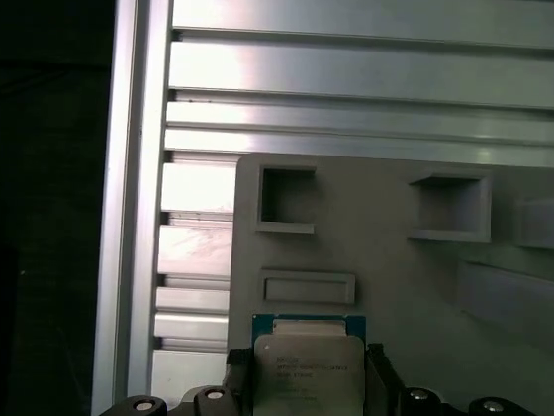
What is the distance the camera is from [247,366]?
0.461ft

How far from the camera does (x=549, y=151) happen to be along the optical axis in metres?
0.251

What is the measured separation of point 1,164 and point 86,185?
0.250 meters

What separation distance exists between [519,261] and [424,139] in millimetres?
98

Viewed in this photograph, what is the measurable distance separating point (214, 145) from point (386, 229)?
0.122 m

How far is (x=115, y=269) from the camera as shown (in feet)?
0.829

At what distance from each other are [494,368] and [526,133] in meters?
0.152

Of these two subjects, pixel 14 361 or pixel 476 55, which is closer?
pixel 476 55

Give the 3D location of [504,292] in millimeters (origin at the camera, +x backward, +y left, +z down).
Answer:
(-194, -115, 43)

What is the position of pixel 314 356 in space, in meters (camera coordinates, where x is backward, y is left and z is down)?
(-0.149, -0.014, 0.056)

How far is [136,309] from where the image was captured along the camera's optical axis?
9.95 inches

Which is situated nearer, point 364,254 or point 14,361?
point 364,254

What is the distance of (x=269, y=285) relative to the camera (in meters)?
0.233

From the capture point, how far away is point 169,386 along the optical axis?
0.821ft

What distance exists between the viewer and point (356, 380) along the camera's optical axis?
0.147 meters

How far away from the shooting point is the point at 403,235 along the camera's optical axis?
244 millimetres

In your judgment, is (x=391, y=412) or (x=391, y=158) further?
(x=391, y=158)

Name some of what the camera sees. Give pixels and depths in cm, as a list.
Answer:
- grey fixture plate (405, 295): 24.3 cm
- cpu (306, 380): 14.8 cm
